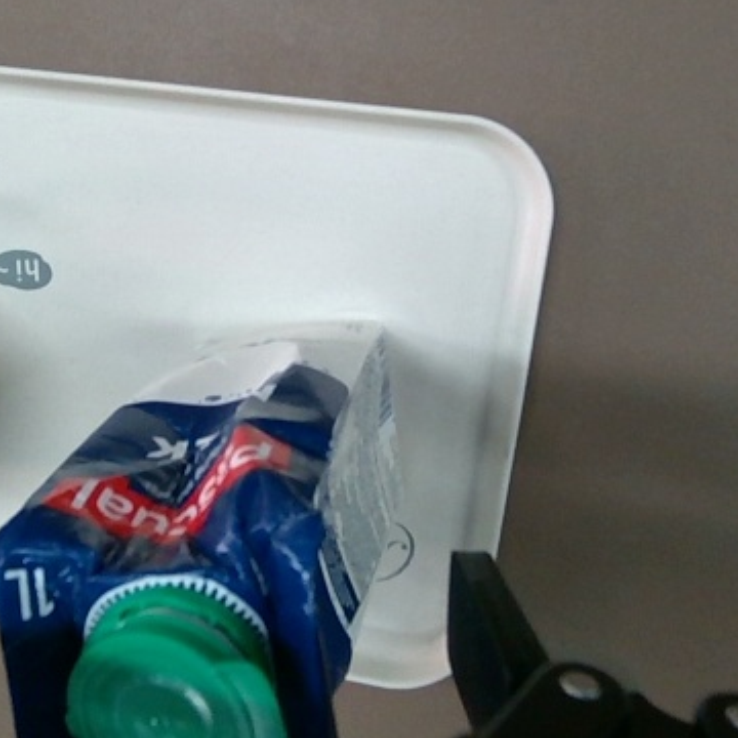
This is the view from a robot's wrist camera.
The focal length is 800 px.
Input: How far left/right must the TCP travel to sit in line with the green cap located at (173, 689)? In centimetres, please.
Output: 0.4cm left
